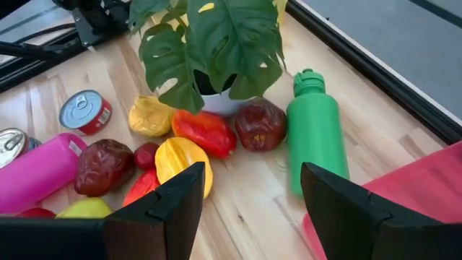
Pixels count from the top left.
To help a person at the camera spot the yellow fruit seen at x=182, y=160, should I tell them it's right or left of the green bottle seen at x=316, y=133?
left
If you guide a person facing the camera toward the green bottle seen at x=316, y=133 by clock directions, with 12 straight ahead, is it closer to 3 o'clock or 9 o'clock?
9 o'clock
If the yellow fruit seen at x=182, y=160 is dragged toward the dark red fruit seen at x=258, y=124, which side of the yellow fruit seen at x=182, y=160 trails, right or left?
left
